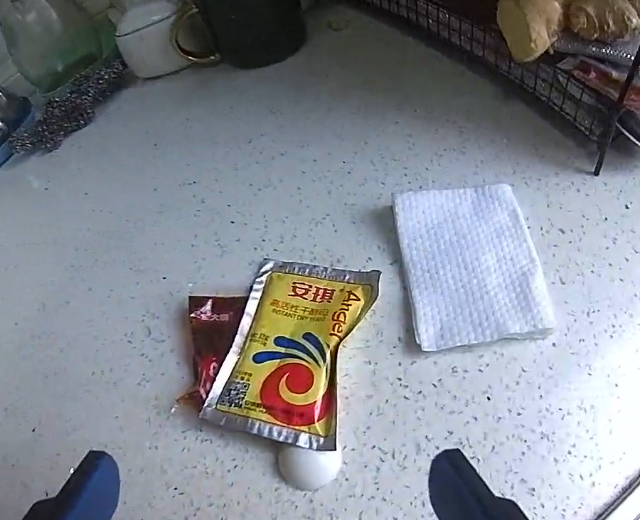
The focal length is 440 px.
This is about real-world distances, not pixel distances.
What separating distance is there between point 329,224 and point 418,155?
8.0 cm

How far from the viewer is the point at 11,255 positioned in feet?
1.041

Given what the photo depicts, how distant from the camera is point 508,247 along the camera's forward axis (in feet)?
0.730

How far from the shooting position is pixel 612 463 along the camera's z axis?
0.495 ft

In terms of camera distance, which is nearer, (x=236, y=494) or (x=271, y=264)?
(x=236, y=494)

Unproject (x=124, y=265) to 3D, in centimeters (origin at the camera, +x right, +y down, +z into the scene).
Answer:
(-13.5, 0.1, 27.7)

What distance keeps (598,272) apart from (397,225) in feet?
0.399

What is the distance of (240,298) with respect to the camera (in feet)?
0.748

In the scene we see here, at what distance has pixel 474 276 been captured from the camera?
218 millimetres

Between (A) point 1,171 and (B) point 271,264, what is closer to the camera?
(B) point 271,264

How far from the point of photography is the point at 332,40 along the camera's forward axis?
382mm

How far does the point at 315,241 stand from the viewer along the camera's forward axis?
0.254m

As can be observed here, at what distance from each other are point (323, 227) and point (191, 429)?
0.453 feet

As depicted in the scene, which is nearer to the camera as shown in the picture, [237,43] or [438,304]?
[438,304]

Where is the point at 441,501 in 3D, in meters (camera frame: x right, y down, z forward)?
(0.033, 0.059, 0.094)

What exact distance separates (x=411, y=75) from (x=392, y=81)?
0.019m

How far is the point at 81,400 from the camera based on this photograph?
8.79 inches

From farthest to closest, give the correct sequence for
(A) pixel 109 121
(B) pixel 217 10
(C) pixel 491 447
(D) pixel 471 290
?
1. (A) pixel 109 121
2. (B) pixel 217 10
3. (D) pixel 471 290
4. (C) pixel 491 447

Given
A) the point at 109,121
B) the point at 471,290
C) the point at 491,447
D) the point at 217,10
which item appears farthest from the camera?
the point at 109,121

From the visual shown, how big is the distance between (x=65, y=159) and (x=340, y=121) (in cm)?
27.7

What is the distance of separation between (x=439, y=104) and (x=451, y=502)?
0.284 meters

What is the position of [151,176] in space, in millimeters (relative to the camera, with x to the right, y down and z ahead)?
(-132, -71, 323)

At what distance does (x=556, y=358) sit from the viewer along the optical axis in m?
0.188
